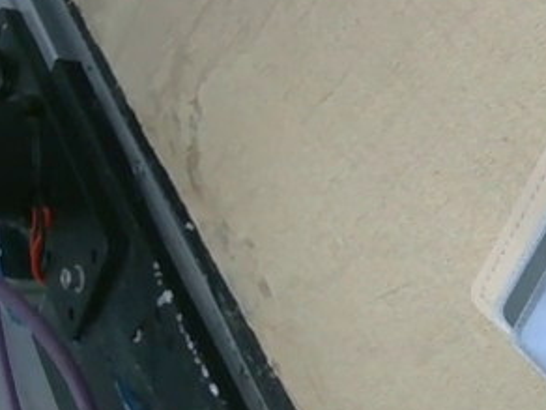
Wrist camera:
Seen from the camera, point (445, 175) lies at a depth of 23 centimeters.
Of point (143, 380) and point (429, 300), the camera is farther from point (143, 380).
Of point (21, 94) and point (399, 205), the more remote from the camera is point (21, 94).
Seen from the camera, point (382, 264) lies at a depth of 26 centimeters.
